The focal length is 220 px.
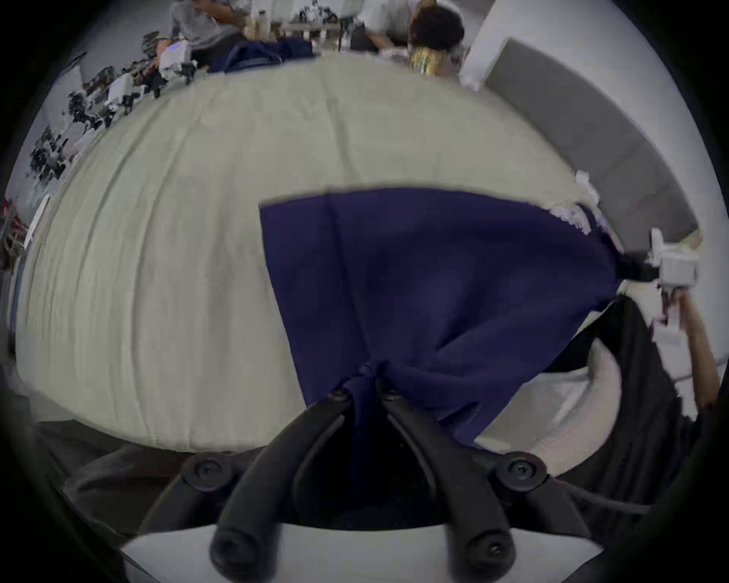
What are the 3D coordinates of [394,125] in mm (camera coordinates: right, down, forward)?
(45, -256, 266)

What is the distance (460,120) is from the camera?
0.308m

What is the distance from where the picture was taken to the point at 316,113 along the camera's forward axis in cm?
24.3

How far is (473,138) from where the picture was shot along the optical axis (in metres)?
0.296

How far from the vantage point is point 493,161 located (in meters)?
0.287

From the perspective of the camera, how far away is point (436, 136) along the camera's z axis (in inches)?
10.86

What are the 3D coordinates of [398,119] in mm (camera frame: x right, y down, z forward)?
(53, -276, 271)

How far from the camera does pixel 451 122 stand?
0.982 feet

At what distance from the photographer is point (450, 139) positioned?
0.921 feet

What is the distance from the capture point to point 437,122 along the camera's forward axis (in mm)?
290

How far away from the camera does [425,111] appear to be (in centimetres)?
29.4
